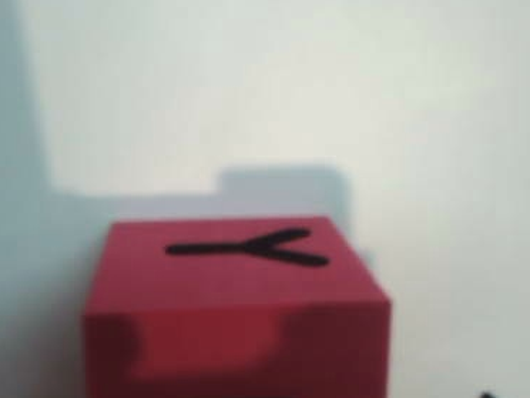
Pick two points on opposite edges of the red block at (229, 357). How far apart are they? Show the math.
Physical size ≈ 4.9 cm
Edges: (86, 357), (386, 357)
Size in the image = 386 - 86 = 300 px
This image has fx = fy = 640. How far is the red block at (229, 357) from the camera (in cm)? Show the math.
Depth = focal length * physical size / size in the image = 640 * 4.9 / 300 = 10.5 cm
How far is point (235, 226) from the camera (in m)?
0.146
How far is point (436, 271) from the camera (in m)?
0.162
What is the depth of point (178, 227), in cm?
14.4
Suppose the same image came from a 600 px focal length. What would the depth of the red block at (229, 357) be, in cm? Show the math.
Depth = focal length * physical size / size in the image = 600 * 4.9 / 300 = 9.8 cm
